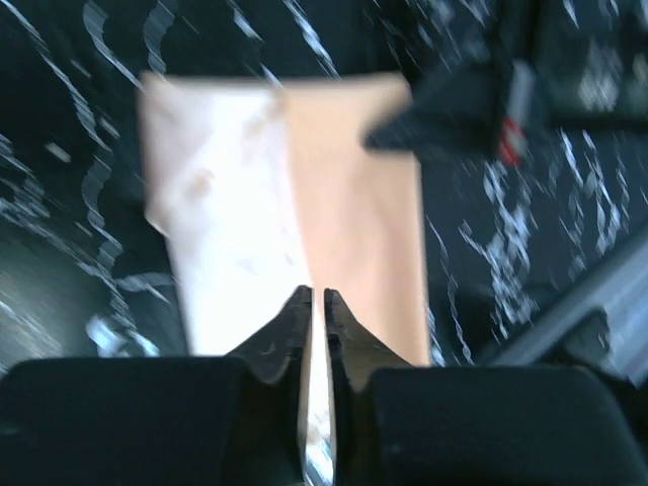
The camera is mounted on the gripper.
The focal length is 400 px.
1. Judging from the image, how far is the surface at (462, 188) from the surface at (427, 281)? Use mm. Tell me briefly.
Around 82 mm, point to point.
2. Compute the norm of the vector from the surface at (173, 196) to the surface at (598, 286). Use mm. Tell me briefly.
Roughly 459 mm in a straight line.
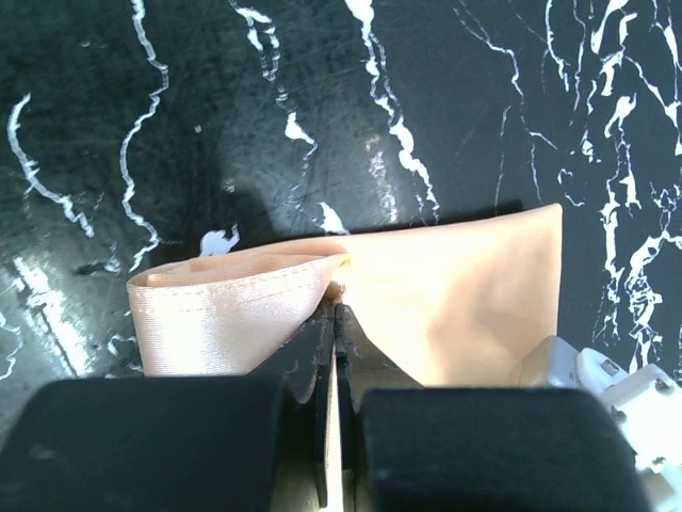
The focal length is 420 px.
3. Judging from the image, how far is the surface at (367, 209) from the surface at (223, 131)? Use mm. Tell me briefly.
Around 57 mm, point to point.
4. Compute the norm of the vector from the surface at (475, 111) to the surface at (486, 141). Use mm. Tell me briefly.
Roughly 13 mm in a straight line.
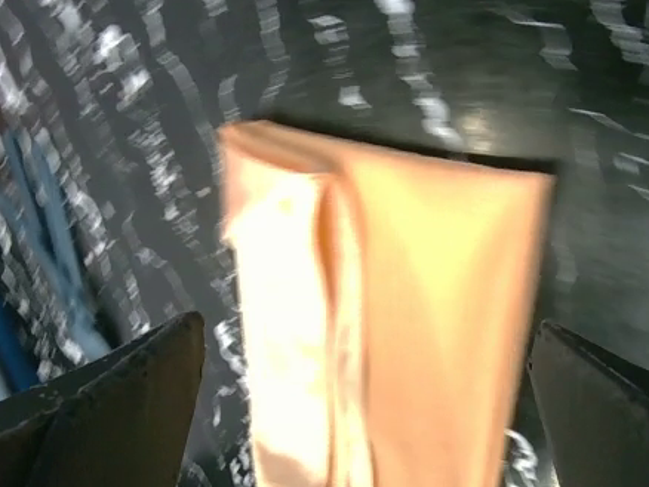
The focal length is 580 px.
5. Judging from the image, how far is the surface at (263, 176) from the surface at (298, 388)? Use mm. Tell me briefly.
Around 138 mm, point to point.
6. Compute the norm of the vector from the surface at (384, 252) to the surface at (208, 332). Use mm. Tell me briefly.
Roughly 171 mm in a straight line.
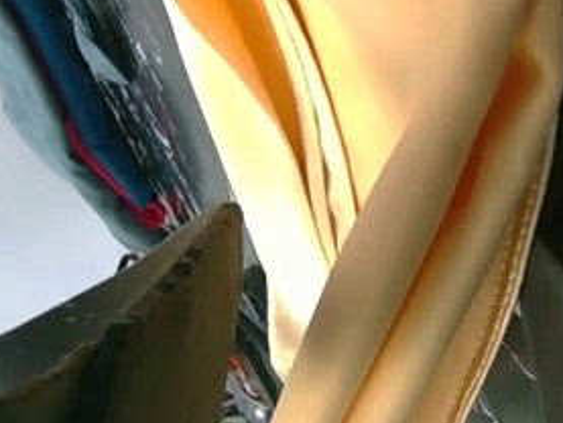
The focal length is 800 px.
7. Judging from the image, how far is the surface at (49, 245) from the surface at (31, 251)? Use mm. Tell me briefly.
Around 20 mm, point to point.
8. Compute the norm of the vector from the surface at (326, 318) to the surface at (149, 155). Use mm. Tell me briefly.
Roughly 430 mm in a straight line.
